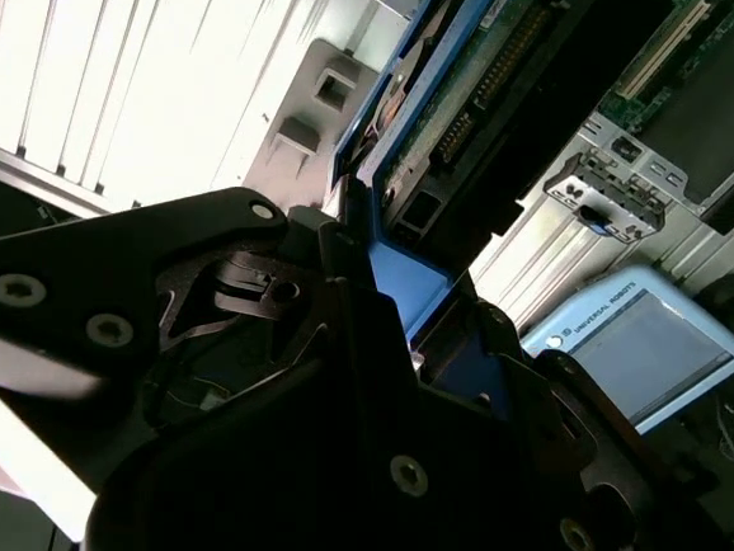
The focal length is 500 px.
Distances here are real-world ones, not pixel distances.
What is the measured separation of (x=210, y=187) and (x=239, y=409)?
473 mm

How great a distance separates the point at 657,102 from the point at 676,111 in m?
0.022

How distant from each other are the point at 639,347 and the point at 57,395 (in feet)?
2.054

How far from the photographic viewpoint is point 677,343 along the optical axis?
22.68 inches

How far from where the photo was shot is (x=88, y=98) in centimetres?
46.1

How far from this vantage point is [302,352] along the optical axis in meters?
0.098

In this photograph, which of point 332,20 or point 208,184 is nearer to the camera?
point 332,20

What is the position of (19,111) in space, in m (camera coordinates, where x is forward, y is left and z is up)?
(0.466, 0.334, 0.158)

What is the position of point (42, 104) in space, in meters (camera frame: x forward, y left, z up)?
(0.463, 0.309, 0.163)

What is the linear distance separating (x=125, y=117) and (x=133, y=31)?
80mm

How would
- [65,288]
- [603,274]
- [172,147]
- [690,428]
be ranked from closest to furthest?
[65,288] → [172,147] → [603,274] → [690,428]

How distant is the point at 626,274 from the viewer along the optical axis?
523 mm

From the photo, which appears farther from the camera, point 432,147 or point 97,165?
point 97,165

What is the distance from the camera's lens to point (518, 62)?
0.118m

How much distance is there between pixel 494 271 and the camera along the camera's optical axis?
561 millimetres

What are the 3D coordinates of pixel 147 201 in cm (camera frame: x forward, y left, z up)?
(51.8, 23.0, 7.8)

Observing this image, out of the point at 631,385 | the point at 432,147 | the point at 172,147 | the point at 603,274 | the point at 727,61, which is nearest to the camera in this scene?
the point at 432,147

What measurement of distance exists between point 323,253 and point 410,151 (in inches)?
2.09

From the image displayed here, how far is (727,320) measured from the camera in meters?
0.564

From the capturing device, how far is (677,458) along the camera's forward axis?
1983 mm

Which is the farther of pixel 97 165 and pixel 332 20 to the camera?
pixel 97 165

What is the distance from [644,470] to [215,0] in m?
0.457

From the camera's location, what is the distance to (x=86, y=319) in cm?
6.8
